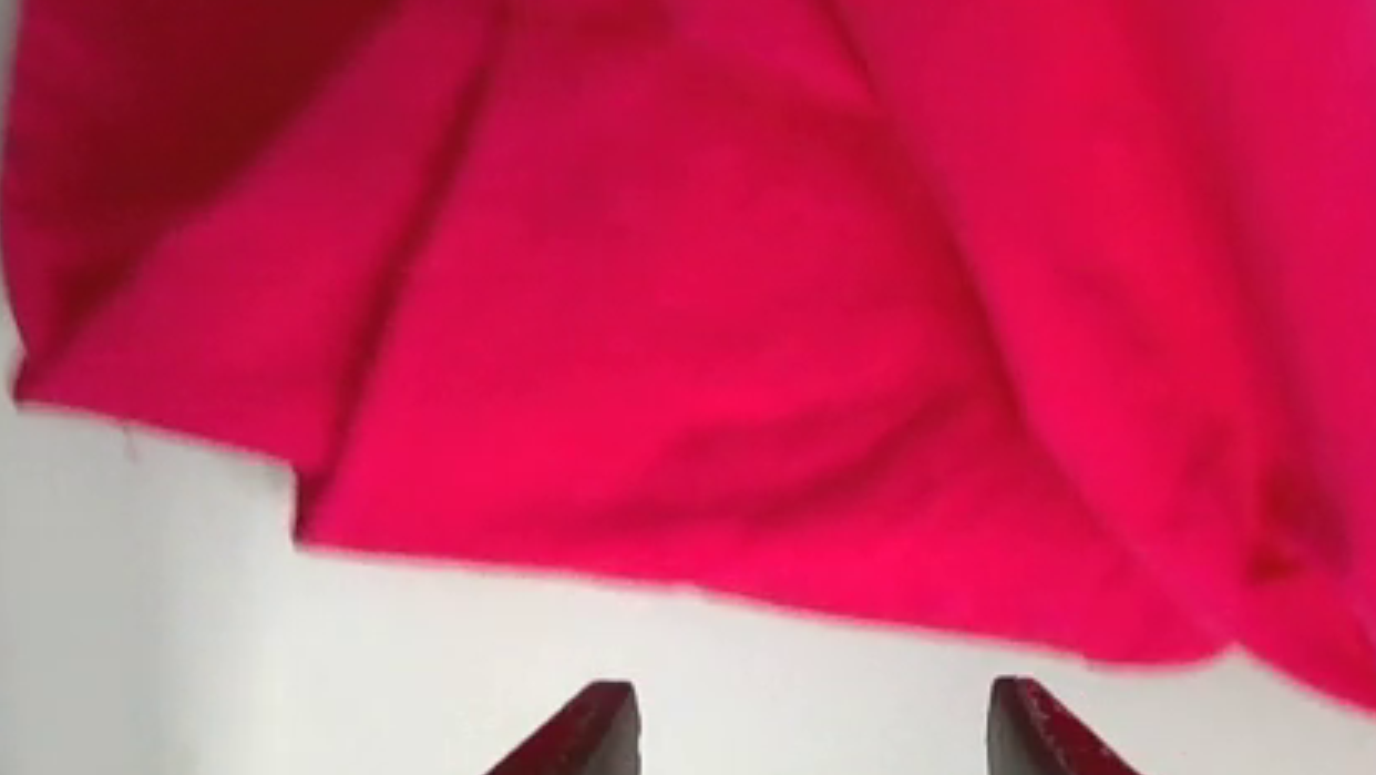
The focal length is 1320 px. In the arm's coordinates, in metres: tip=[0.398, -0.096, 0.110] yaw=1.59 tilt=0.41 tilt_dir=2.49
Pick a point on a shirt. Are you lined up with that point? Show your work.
Shirt: pixel (845, 241)
Where the gripper would land: (677, 395)
Gap right in the picture: about 0.028 m
Gap up in the picture: about 0.024 m
Picture right, in the arm's axes = (cos(yaw), sin(yaw)) = (cos(1.59), sin(1.59)) = (-0.019, 1.000)
Picture up, in the arm's axes = (-sin(yaw), cos(yaw)) = (-1.000, -0.019)
Move = gap right * picture right + gap up * picture up = 0.028 * (-0.019, 1.000) + 0.024 * (-1.000, -0.019) = (-0.025, 0.028) m
New position = tip + move = (0.398, -0.096) + (-0.025, 0.028) = (0.373, -0.068) m
Length of the move = sqrt((-0.025)^2 + 0.028^2) = 0.038 m
Lined up (within 0.02 m)? 0.038 >= 0.02, so no
